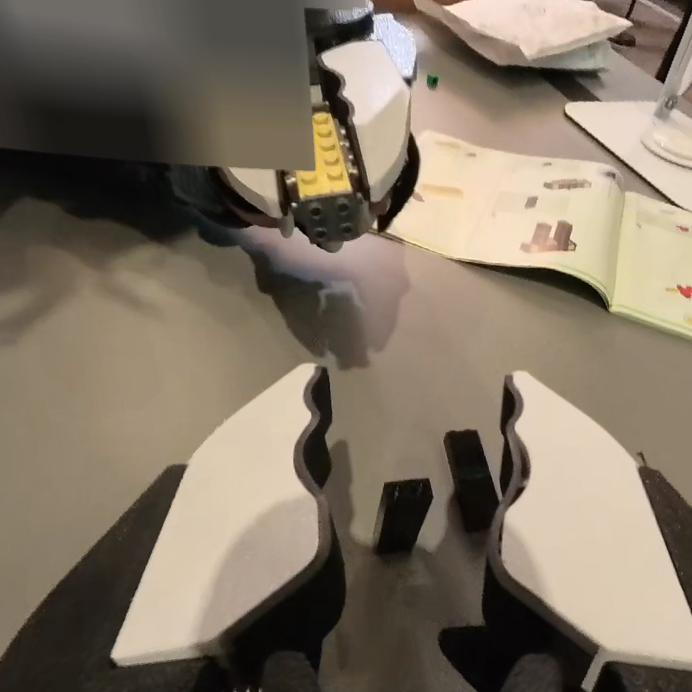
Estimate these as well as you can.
(1) 390 millimetres — is point (672, 451) closer than that to the camera?
Solution: Yes.
(2) Give an estimate of the distance between point (672, 451) and point (246, 518). Give it in mm.
Solution: Looks like 239 millimetres.
(3) Which sits in front relative to the camera, point (560, 278) or point (176, 630)?
Solution: Point (176, 630), I think.
(4) Distance of point (40, 323) from camera < 700 millimetres?
Solution: Yes.
(5) Tell me the distance between point (40, 323) and point (560, 278). Give it in mm.
Solution: That's roughly 309 millimetres.
(6) Point (662, 409) closer than point (246, 518)?
Solution: No.
(7) What is the depth value of point (277, 370) (mm)?
Solution: 254 millimetres, roughly.
